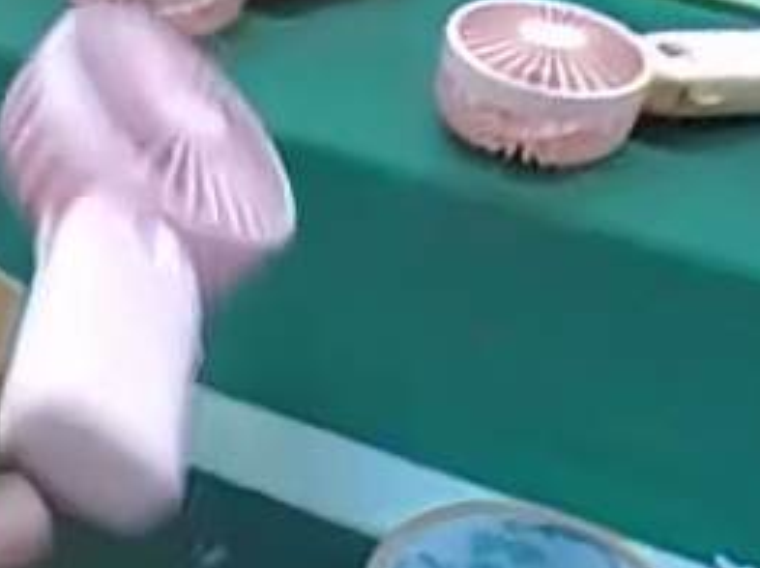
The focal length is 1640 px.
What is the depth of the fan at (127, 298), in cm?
44.4
